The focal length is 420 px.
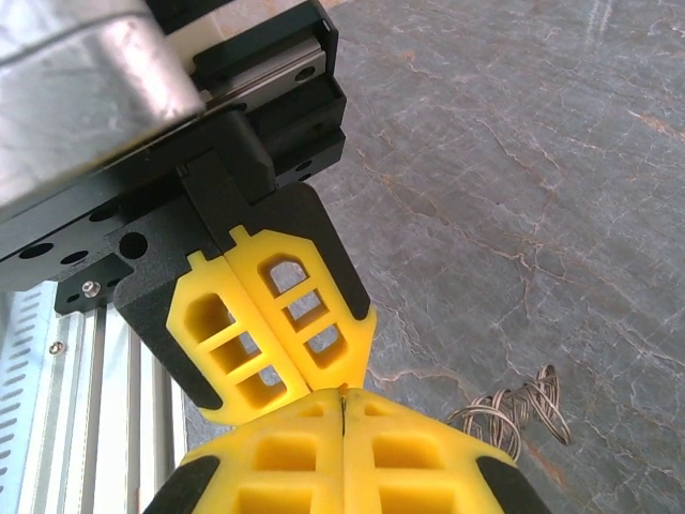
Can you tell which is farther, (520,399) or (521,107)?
(521,107)

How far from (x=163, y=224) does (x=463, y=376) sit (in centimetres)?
20.1

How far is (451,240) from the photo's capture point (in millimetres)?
299

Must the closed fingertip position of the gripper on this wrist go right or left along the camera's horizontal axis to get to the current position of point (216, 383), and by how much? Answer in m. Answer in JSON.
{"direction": "left", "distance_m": 0.032}

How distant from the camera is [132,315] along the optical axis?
0.095 meters

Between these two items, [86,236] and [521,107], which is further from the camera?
[521,107]

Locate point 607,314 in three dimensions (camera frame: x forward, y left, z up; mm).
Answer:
(245, -154, -36)

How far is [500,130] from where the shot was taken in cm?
35.2

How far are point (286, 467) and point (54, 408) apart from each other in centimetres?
30.0

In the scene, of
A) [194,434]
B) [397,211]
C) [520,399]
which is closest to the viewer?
[520,399]

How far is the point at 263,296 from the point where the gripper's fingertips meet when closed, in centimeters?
3.3

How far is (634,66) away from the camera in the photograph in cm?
36.0

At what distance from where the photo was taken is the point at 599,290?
0.836ft

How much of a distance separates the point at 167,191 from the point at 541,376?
0.218 meters

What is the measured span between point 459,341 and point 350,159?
0.191 metres

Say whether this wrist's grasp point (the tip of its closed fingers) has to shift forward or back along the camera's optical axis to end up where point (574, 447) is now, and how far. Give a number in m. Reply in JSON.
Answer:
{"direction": "forward", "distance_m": 0.118}

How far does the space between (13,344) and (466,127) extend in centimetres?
41.5

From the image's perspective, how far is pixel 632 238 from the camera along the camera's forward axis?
27.0 cm

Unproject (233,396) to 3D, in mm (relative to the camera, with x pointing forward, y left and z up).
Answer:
(104, 28, -36)

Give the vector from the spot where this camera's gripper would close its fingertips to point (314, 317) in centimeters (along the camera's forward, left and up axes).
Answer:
(1.6, 0.9, 1.8)

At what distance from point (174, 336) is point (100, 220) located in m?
0.032

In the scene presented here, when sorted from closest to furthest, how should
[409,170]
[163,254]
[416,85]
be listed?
[163,254] < [409,170] < [416,85]

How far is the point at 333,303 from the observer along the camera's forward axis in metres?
0.108

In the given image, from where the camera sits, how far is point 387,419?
0.251 feet

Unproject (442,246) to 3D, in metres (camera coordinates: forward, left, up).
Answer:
(0.298, -0.068, 0.005)

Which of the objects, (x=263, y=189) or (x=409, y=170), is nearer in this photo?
(x=263, y=189)

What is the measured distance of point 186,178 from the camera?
3.65 inches
